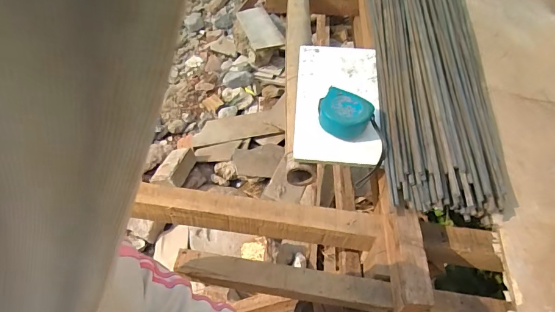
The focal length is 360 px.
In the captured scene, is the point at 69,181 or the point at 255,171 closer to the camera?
the point at 69,181

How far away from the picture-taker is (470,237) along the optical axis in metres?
0.531

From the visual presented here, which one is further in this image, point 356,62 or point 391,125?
point 356,62

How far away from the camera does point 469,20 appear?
0.752 meters

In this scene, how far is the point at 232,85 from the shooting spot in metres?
2.044

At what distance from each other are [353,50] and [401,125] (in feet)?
0.738

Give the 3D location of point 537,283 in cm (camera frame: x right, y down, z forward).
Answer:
(31.0, 15.1, 42.6)

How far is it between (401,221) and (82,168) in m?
0.470

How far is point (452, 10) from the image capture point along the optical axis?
2.512 feet

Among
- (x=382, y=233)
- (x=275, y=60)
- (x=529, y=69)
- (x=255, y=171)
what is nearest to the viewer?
(x=382, y=233)

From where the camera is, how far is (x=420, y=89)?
0.586 m

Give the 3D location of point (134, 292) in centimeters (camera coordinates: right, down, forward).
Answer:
(-14.0, 13.4, 35.2)

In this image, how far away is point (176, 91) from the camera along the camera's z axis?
2019mm

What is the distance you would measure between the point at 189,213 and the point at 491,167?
0.439m

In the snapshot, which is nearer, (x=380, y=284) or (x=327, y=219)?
(x=380, y=284)

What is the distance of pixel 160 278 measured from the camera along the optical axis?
0.405 metres

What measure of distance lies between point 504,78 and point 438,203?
1.042 feet

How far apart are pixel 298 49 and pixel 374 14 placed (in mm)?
221

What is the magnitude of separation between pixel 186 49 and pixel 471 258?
209.8cm

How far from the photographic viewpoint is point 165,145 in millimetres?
1773

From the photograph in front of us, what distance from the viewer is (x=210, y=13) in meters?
2.507

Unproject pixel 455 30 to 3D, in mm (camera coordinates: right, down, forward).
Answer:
(357, -252, 717)

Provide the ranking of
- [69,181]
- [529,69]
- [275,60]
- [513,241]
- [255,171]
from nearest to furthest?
[69,181] → [513,241] → [529,69] → [255,171] → [275,60]
